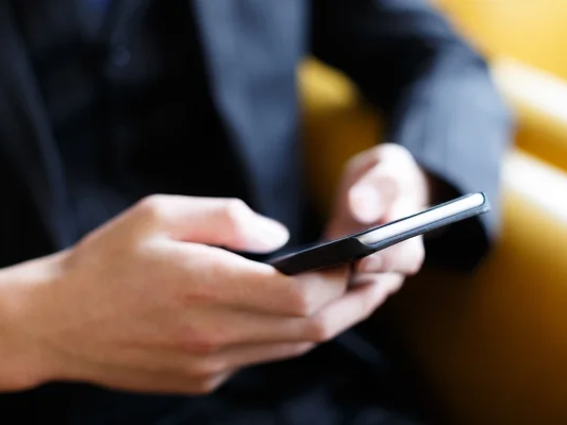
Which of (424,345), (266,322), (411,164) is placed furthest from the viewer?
(424,345)

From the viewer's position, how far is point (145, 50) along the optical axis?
585mm

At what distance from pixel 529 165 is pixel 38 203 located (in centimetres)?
40

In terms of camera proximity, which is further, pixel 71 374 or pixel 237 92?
pixel 237 92

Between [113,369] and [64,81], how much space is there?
226mm

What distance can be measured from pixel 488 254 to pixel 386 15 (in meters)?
0.27

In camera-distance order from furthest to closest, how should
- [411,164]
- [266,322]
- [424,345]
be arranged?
[424,345] > [411,164] > [266,322]

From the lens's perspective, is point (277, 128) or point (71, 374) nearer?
point (71, 374)

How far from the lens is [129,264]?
1.42ft

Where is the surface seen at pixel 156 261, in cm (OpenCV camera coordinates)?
(-7, 3, 43)

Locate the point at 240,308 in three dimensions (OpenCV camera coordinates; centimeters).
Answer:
(-2, 6, 43)

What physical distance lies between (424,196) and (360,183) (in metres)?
0.08

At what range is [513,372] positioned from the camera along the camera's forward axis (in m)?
0.55

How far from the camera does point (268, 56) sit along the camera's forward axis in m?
0.64

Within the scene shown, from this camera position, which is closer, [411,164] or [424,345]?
[411,164]

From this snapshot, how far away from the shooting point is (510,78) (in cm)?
75

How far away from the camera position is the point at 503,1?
81 centimetres

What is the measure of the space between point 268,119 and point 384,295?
0.23m

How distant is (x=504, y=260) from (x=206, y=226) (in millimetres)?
241

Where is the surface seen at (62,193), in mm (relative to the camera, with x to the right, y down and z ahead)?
(-165, -14, 550)

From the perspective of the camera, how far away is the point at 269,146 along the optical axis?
652 mm

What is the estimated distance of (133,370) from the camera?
1.51 ft

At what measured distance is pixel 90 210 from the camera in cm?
59
